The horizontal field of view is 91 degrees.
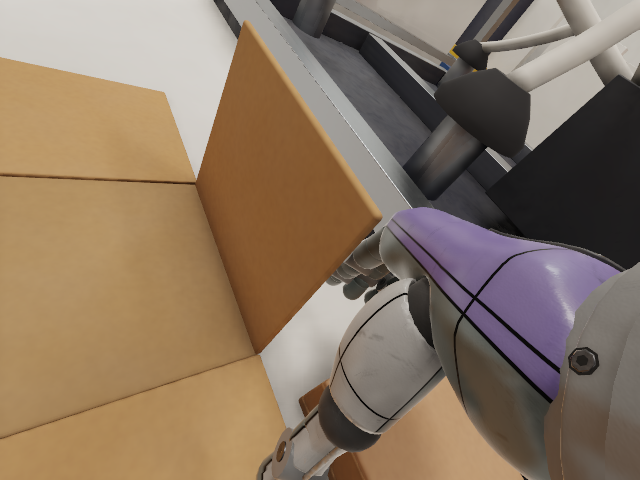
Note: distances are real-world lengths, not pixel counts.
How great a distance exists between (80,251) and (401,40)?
1798mm

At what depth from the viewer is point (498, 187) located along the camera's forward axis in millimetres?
459

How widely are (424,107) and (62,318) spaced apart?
71.8 cm

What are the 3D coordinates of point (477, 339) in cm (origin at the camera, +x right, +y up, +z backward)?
(3.1, -1.9, -6.1)

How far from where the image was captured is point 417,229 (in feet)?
0.353

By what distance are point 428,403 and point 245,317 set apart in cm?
13.4

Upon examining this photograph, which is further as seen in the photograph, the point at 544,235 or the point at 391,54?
the point at 391,54

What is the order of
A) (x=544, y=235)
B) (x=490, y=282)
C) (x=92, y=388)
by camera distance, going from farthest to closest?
(x=544, y=235) → (x=92, y=388) → (x=490, y=282)

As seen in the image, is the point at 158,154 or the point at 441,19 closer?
the point at 158,154

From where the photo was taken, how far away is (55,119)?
0.814 feet

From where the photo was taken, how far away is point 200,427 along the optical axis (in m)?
0.167

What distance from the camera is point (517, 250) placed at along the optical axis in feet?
0.227

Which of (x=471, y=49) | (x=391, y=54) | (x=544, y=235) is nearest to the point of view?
(x=544, y=235)

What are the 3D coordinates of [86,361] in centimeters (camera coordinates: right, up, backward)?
(-12.1, -6.3, -16.3)

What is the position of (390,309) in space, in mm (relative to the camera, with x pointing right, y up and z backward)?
(20, -19, -88)

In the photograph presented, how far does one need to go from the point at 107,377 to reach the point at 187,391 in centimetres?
4.1

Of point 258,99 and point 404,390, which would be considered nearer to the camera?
point 404,390

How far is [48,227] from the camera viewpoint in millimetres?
196

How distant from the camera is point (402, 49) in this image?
0.899 meters

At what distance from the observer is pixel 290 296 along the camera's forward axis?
0.171 metres

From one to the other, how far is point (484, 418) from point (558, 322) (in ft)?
0.079

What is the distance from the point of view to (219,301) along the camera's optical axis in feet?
0.722

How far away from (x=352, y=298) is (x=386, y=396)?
0.429 ft
